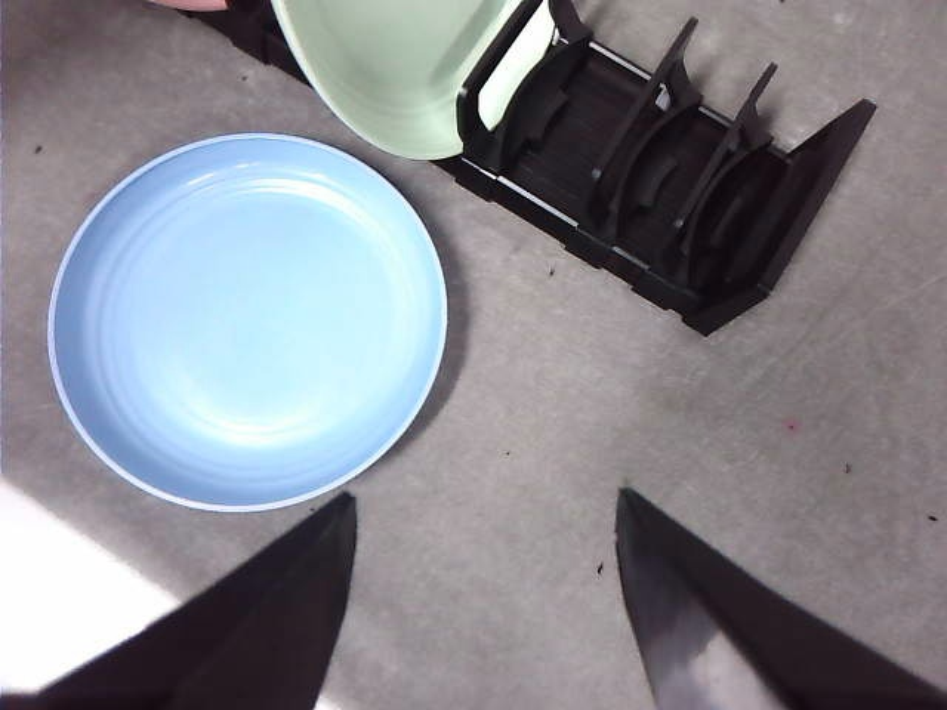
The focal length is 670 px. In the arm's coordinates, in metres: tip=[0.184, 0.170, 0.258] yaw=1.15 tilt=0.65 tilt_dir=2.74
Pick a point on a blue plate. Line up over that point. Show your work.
Blue plate: at (247, 309)
Going straight down, the gripper lands at: (487, 531)
Offset right in the picture ≈ -0.132 m
Offset up in the picture ≈ 0.115 m
Picture right, in the arm's axes = (cos(yaw), sin(yaw)) = (cos(1.15), sin(1.15)) = (0.408, 0.913)
Picture up, in the arm's axes = (-sin(yaw), cos(yaw)) = (-0.913, 0.408)
Move = offset right × picture right + offset up × picture up = -0.132 × (0.408, 0.913) + 0.115 × (-0.913, 0.408) = (-0.159, -0.074) m
Target = tip + move = (0.184, 0.170) + (-0.159, -0.074) = (0.025, 0.096) m
Length of the move = √((-0.159)² + (-0.074)²) = 0.175 m
Lined up already (within 0.02 m)? 0.175 ≥ 0.02, so no
